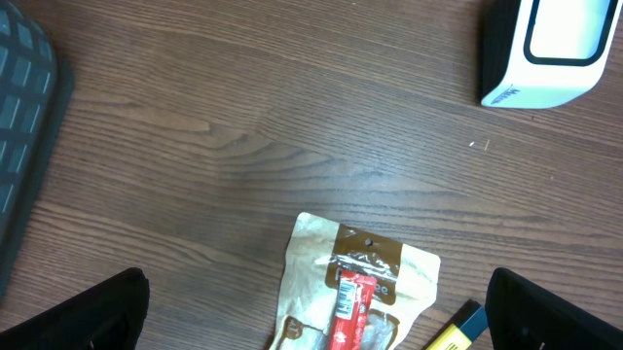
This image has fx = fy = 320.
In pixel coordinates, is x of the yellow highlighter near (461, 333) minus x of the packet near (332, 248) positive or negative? Positive
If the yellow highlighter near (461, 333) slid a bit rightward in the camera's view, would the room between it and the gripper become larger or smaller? Larger
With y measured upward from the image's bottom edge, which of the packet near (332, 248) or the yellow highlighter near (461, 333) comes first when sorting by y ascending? The yellow highlighter
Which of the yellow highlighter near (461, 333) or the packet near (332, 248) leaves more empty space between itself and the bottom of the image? The packet
